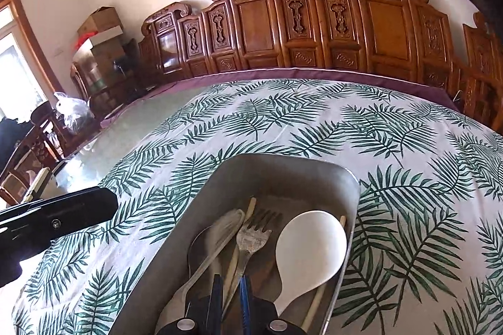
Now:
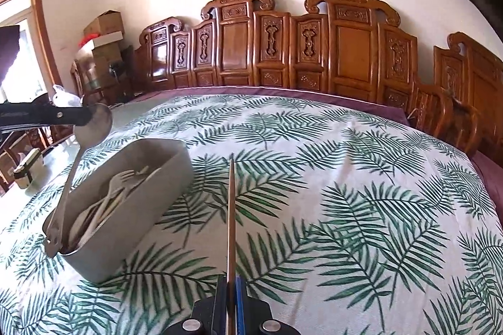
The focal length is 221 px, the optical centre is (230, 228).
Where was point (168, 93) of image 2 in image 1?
[187, 83]
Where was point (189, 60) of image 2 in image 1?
[204, 46]
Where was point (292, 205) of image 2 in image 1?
[465, 259]
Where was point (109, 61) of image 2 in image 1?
[113, 58]
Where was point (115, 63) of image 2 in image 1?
[119, 59]
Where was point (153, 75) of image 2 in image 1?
[164, 66]
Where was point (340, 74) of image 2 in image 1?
[377, 52]
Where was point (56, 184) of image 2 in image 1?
hidden
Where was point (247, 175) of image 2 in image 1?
[413, 216]
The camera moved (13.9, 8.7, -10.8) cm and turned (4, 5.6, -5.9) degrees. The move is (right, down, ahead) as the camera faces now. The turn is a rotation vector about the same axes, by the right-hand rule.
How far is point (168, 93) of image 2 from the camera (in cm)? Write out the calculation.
Match in image 1: (187, 83)
Lens distortion: too large to triangulate
Depth: about 129.6 cm
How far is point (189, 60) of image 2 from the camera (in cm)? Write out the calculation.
Match in image 1: (204, 46)
Lens distortion: too large to triangulate
Depth: about 121.7 cm
